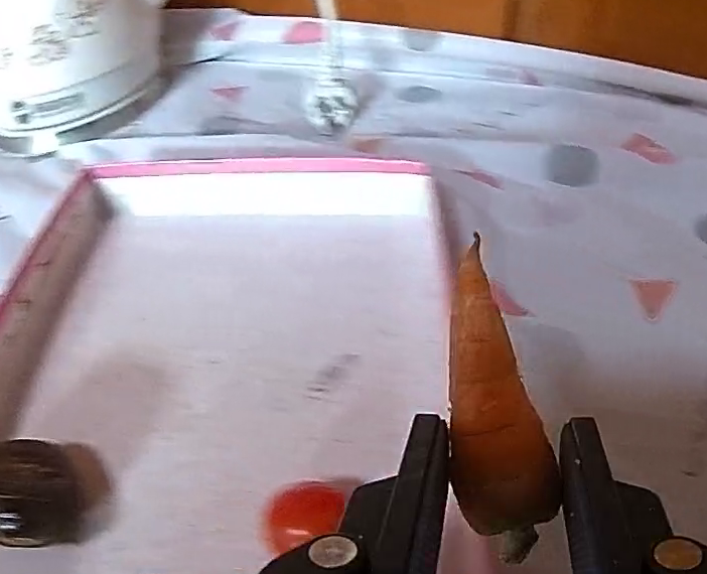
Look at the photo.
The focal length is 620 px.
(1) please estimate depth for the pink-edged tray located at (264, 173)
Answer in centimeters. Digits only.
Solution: 31.0
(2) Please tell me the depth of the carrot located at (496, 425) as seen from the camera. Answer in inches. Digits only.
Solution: 4.5
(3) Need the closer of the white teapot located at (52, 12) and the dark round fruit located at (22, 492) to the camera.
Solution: dark round fruit
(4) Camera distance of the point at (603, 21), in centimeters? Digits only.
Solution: 44.1
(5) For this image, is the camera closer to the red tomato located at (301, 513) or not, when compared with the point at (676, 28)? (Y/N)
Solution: Y.
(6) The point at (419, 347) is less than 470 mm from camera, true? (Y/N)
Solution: Y.
